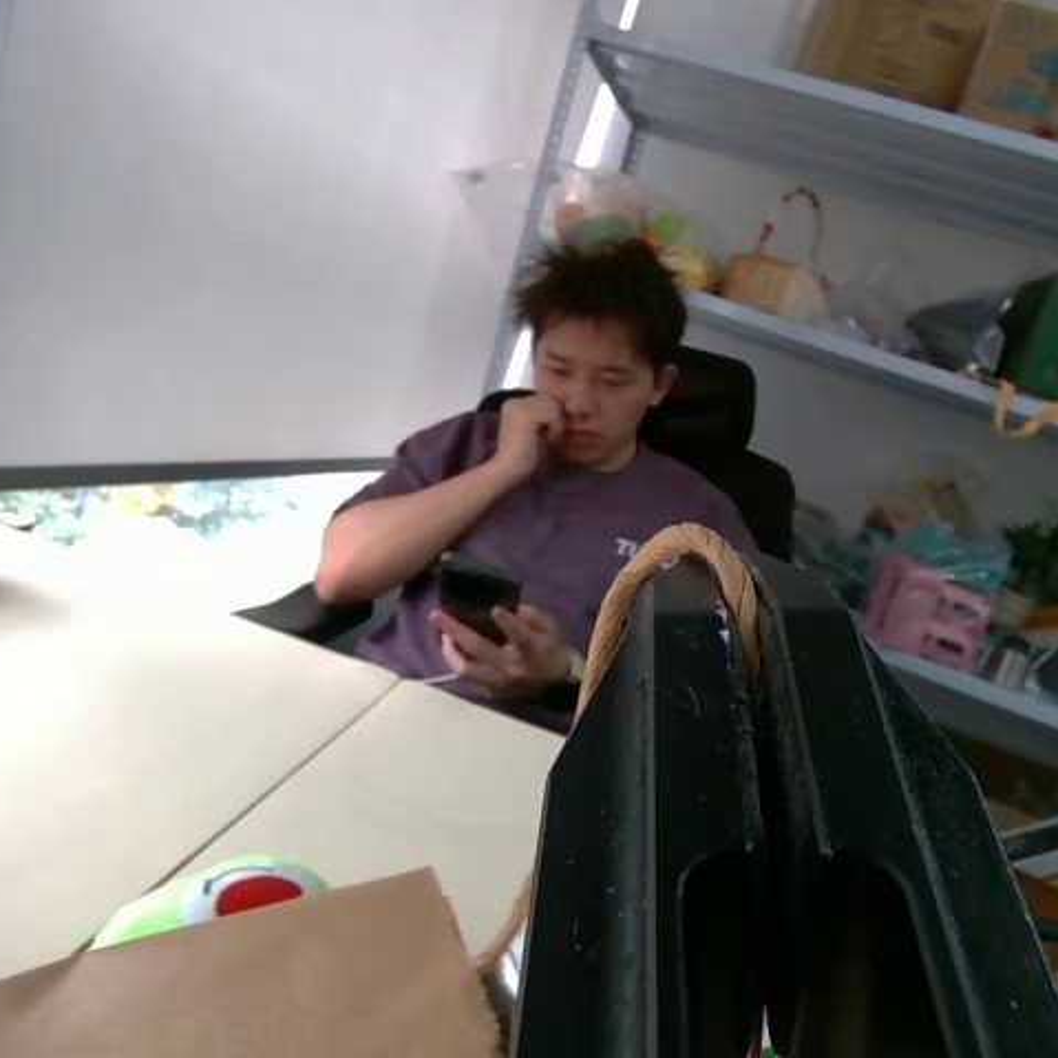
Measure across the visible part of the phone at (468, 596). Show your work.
Physical size ≈ 7.5 cm
Endpoints: (440, 587), (512, 610)
Size in the image = sqrt((512 - 440)^2 + (610 - 587)^2) = 76 px
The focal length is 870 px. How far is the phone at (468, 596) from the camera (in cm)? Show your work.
Depth = focal length * physical size / size in the image = 870 * 7.5 / 76 = 85.9 cm
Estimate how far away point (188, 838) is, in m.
0.41
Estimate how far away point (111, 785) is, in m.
0.43
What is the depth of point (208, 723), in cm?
51.2
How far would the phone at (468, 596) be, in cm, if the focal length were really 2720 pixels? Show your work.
Depth = focal length * physical size / size in the image = 2720 * 7.5 / 76 = 268.4 cm
